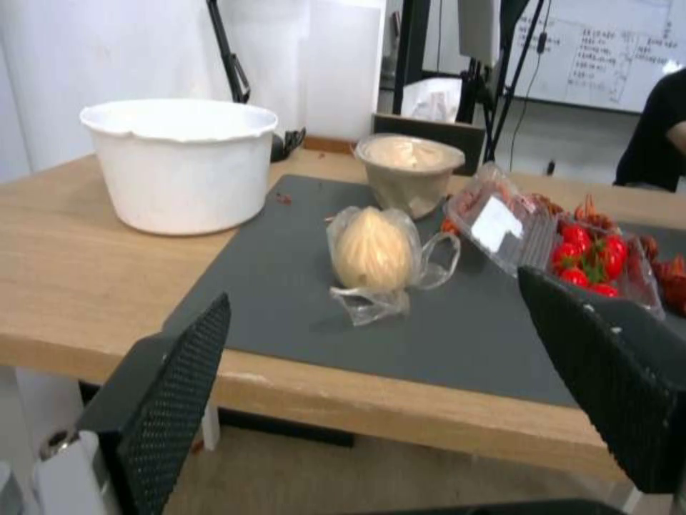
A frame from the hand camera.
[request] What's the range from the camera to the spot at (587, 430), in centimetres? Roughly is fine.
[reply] 24
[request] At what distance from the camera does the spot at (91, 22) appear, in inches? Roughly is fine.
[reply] 32
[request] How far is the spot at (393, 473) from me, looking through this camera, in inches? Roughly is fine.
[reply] 46
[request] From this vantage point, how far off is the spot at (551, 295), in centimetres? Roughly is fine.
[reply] 10
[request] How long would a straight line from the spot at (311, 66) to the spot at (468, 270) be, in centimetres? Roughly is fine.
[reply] 54
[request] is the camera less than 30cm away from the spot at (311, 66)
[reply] no
